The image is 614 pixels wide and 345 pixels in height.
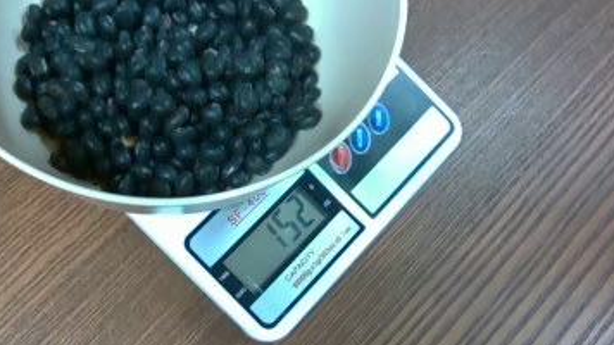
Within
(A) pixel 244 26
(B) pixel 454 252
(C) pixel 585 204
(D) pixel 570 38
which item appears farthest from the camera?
(D) pixel 570 38

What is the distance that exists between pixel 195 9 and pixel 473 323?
199 mm

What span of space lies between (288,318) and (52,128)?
130 millimetres

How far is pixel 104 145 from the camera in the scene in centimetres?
21.2

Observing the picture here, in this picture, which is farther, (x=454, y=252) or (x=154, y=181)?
(x=454, y=252)

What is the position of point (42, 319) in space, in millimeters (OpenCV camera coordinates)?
(-121, 67, 237)

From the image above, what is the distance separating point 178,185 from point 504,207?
0.18m

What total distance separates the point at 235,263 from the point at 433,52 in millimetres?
169

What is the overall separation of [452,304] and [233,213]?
0.12m

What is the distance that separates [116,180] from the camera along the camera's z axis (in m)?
0.21

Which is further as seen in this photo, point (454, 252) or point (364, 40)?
point (454, 252)

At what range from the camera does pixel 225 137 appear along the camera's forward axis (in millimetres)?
222

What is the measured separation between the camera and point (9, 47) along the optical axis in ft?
0.73

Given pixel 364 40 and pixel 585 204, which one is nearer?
pixel 364 40

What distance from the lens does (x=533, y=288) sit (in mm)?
300

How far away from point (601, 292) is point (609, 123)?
9.6 cm

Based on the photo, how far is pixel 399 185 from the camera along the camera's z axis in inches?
11.09

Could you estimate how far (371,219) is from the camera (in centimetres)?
27.3

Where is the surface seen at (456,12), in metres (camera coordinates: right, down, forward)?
(0.082, -0.089, 0.345)

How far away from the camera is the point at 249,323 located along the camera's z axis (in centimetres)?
24.2

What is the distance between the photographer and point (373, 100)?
193 mm

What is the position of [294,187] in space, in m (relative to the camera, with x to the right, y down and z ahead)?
(-0.007, 0.007, 0.265)

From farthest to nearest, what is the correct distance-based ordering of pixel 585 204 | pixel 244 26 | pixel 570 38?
pixel 570 38
pixel 585 204
pixel 244 26
